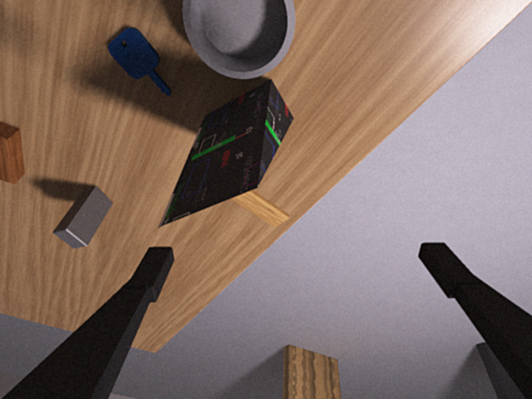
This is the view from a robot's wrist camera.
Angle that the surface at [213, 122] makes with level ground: 90°
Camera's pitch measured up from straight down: 44°
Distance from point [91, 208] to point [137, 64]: 14.6 cm
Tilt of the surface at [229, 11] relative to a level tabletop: 0°
